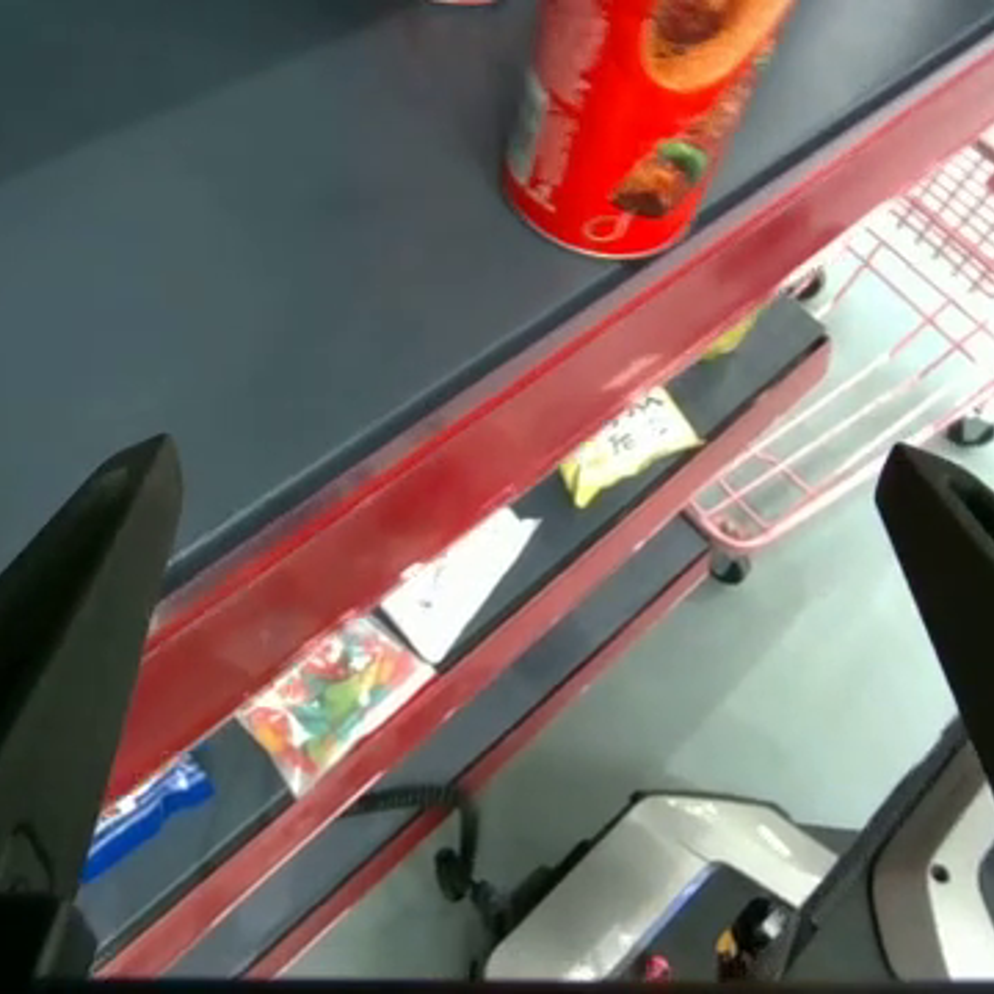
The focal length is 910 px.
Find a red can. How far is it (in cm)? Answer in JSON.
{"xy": [644, 70], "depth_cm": 23.8}
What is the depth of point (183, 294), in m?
0.262
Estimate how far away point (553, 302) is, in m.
0.275
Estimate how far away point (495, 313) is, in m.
0.270
